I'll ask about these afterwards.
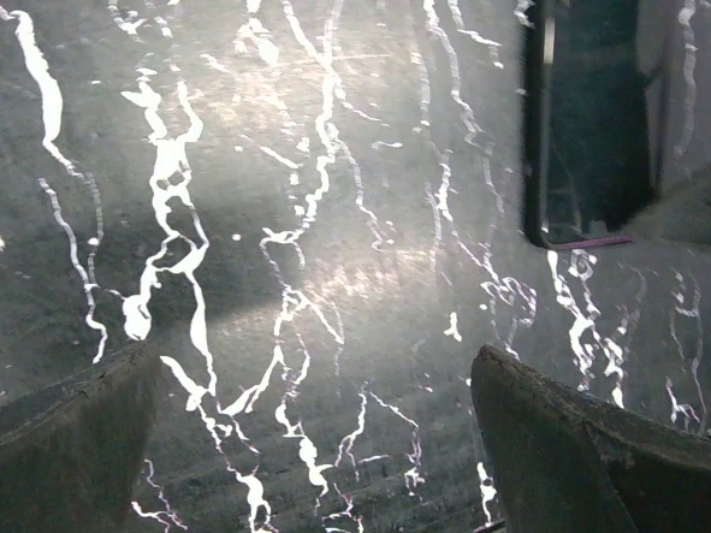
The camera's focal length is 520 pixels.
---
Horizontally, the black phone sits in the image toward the right.
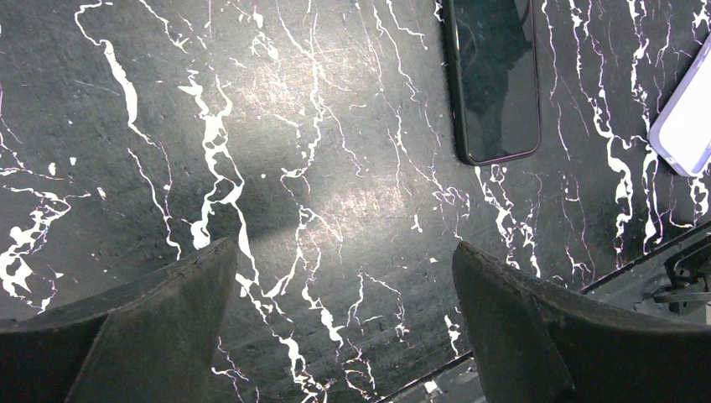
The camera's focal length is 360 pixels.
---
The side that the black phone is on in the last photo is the right.
